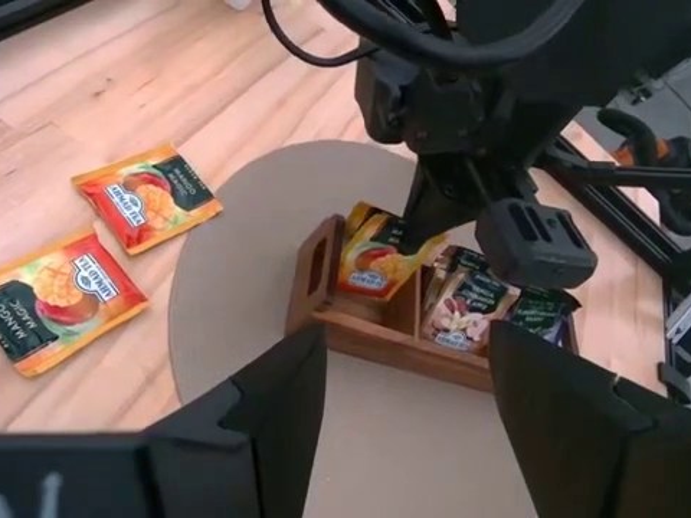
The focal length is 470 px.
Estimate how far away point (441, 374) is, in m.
0.379
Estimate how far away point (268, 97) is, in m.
0.428
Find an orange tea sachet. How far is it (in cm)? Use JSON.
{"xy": [148, 194], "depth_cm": 32.2}
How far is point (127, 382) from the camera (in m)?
0.272
